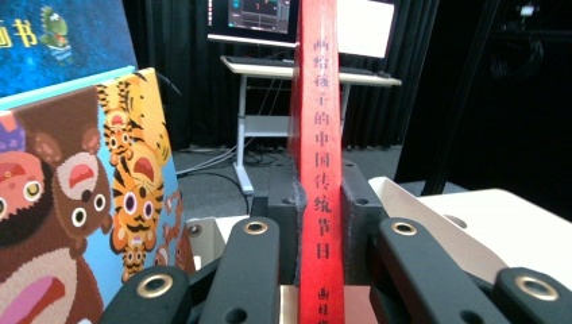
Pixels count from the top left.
Relative to the camera, the tiger-and-bear cover at x=82, y=203 sits at a depth of 0.09 metres.
Relative to the camera, pixel x=263, y=127 sits at a depth of 2.07 metres.
Relative to the camera, pixel x=451, y=35 sits at a depth of 1.43 metres.
Relative to the camera, pixel x=402, y=172 sits at a depth of 1.73 metres.
Relative to the camera, pixel x=15, y=270 sits at a depth of 0.07 metres.
Relative to the camera, pixel x=402, y=50 sits at a depth of 2.42 metres.
